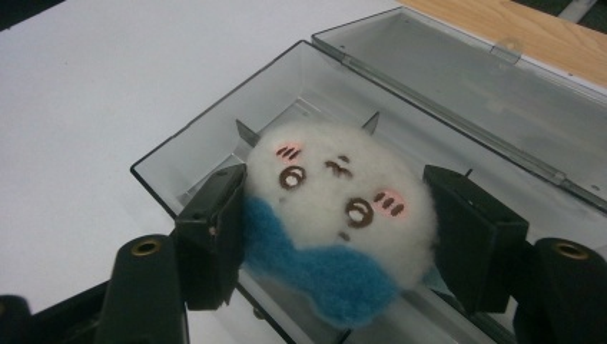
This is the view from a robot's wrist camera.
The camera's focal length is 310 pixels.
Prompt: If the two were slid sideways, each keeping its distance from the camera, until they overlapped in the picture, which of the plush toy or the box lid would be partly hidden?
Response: the box lid

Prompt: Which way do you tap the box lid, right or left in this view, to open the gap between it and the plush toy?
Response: right

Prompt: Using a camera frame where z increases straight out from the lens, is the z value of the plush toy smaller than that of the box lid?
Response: yes

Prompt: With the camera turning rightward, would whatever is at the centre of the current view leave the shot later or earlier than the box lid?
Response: earlier

